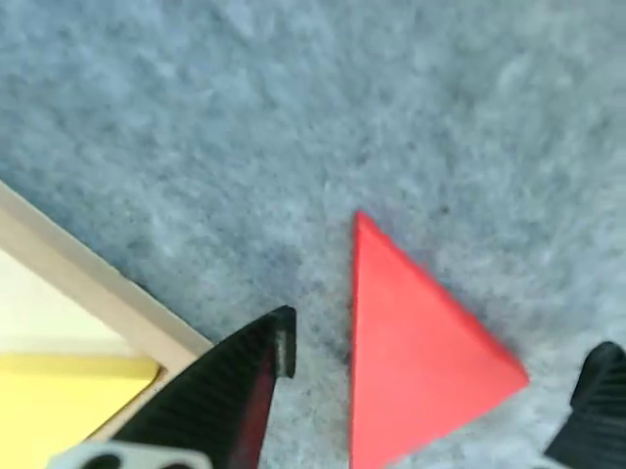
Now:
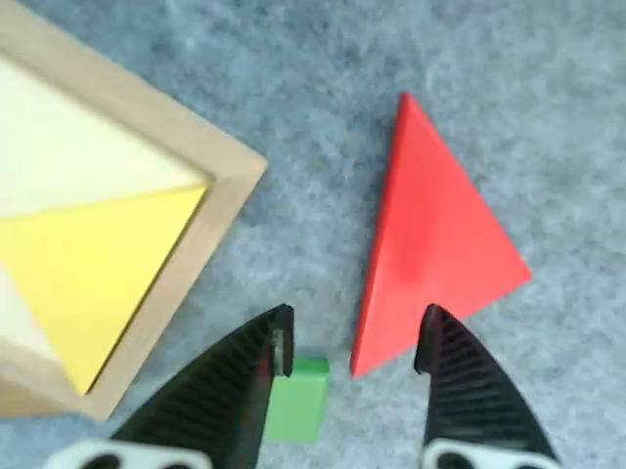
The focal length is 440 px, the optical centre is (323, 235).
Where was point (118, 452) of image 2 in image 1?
on the gripper
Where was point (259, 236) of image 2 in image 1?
hidden
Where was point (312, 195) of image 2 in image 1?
hidden
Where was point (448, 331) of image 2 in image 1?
on the gripper
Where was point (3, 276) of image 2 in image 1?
out of view
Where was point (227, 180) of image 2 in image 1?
hidden
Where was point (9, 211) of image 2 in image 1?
out of view
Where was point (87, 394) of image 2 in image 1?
out of view
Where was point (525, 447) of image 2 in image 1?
on the gripper
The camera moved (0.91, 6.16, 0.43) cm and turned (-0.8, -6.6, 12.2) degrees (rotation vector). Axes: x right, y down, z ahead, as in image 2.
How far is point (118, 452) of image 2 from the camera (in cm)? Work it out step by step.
Same point in image 1: it moves with the camera, so can't triangulate
Depth by eye ≈ 7.2 cm
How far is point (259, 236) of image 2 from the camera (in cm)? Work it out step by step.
Same point in image 1: hidden, so can't triangulate
Depth by eye ≈ 14.0 cm
